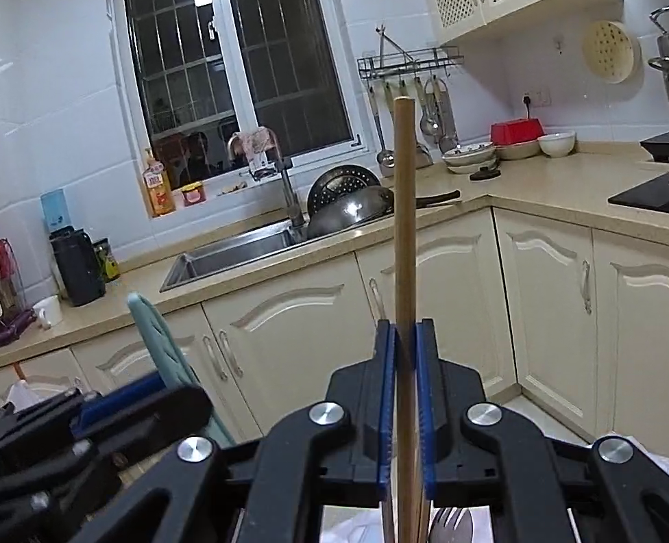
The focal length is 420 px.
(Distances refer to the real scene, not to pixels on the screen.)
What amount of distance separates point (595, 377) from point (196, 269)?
1.216m

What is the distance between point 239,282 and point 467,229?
649 millimetres

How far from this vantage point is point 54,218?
1.309m

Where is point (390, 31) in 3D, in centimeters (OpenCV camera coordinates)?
(19.9, -96.7, 151.0)

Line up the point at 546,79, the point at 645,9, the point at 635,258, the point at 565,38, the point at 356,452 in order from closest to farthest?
the point at 356,452 < the point at 635,258 < the point at 645,9 < the point at 565,38 < the point at 546,79

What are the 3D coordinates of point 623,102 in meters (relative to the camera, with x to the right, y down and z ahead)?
(0.955, -0.558, 1.093)

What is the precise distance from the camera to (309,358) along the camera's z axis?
1160 mm

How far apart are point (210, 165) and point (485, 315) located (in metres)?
1.170

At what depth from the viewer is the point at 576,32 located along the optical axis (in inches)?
45.42

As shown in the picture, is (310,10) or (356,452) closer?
(356,452)

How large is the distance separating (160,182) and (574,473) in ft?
5.415

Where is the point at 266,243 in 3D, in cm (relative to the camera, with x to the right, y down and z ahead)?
(-22.6, -9.0, 139.1)

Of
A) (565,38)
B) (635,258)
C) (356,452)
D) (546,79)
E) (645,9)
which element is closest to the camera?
(356,452)

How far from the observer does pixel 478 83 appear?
1640 millimetres

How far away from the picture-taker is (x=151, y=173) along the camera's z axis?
1485mm

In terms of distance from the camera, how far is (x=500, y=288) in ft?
4.113

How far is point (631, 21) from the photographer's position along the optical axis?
0.908 m

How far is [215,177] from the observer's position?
5.283ft

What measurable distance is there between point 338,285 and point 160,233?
2.680ft

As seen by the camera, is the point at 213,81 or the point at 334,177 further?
the point at 213,81

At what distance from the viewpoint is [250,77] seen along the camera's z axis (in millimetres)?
1539

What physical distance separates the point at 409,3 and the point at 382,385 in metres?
1.823

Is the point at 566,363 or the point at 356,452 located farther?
the point at 566,363
